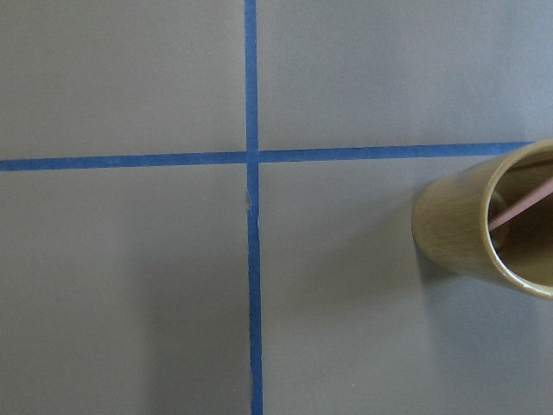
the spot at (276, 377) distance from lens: 33 centimeters.
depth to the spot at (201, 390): 34 centimeters.
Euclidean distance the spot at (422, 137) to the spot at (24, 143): 35 centimeters.
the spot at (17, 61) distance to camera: 36 centimeters.
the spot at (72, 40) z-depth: 35 centimeters.
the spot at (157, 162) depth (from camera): 35 centimeters.
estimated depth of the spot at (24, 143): 35 centimeters.
